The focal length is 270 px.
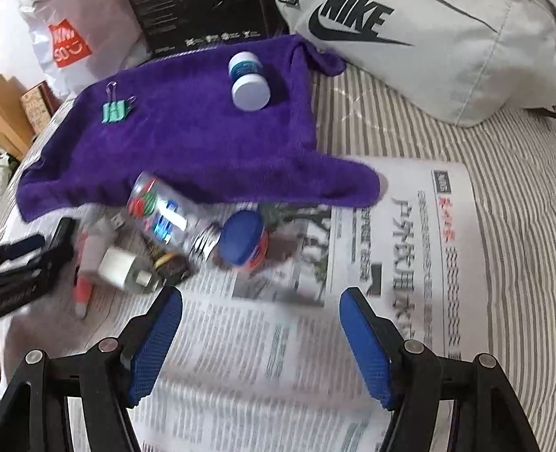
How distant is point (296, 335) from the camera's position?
6.15 inches

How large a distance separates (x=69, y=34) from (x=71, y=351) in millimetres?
428

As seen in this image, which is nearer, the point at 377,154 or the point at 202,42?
the point at 377,154

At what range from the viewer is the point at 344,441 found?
4.58 inches

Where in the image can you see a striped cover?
(523, 193)

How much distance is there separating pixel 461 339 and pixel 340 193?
0.426ft

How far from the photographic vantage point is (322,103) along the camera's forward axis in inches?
10.12

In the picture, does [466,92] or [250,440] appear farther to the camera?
[466,92]

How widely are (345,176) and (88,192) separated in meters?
0.224

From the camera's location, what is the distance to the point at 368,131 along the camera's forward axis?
232 mm

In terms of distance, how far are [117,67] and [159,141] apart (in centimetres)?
26.2

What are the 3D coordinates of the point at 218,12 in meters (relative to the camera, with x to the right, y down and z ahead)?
(-0.082, -0.315, 0.307)

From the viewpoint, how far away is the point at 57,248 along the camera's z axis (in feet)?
0.626

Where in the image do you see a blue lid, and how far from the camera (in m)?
(242, 236), 0.159 m

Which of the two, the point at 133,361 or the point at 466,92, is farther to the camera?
the point at 466,92

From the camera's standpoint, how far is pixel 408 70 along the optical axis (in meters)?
0.211

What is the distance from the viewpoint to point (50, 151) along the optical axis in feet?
0.830

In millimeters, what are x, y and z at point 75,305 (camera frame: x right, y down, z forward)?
(-162, 65, 170)

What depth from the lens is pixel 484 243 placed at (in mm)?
165
